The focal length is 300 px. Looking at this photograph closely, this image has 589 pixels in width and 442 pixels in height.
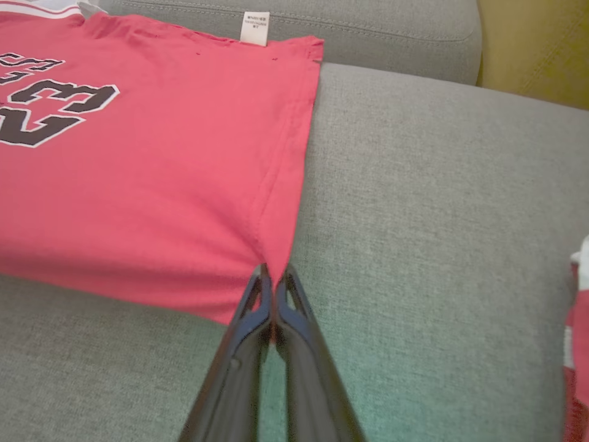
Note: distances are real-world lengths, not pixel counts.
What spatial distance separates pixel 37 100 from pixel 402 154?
271mm

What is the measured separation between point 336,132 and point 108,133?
0.16m

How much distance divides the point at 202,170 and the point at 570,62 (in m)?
0.37

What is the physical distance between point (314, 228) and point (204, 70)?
172 mm

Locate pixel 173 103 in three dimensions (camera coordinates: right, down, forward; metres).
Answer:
(-0.088, -0.086, 0.215)

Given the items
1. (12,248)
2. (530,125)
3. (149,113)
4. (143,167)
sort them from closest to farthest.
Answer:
(12,248) → (143,167) → (149,113) → (530,125)

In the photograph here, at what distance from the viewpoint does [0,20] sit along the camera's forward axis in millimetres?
288

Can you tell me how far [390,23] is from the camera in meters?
0.42

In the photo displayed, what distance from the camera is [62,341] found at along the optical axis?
0.437 ft

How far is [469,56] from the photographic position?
40.8cm

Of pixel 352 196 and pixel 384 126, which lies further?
pixel 384 126

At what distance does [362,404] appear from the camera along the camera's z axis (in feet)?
0.46

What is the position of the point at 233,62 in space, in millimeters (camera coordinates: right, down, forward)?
(-54, -141, 266)

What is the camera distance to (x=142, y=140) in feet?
0.60

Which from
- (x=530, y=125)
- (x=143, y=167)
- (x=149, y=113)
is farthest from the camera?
(x=530, y=125)

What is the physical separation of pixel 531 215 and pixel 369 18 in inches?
13.70

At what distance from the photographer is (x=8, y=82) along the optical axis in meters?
0.22

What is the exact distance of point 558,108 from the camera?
27.9 centimetres

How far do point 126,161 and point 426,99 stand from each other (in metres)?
0.24

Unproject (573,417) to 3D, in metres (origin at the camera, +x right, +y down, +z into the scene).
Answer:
(0.125, 0.088, 0.138)

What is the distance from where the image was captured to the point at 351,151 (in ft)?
0.73

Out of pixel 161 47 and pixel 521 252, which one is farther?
pixel 161 47

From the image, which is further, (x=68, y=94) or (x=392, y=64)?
(x=392, y=64)
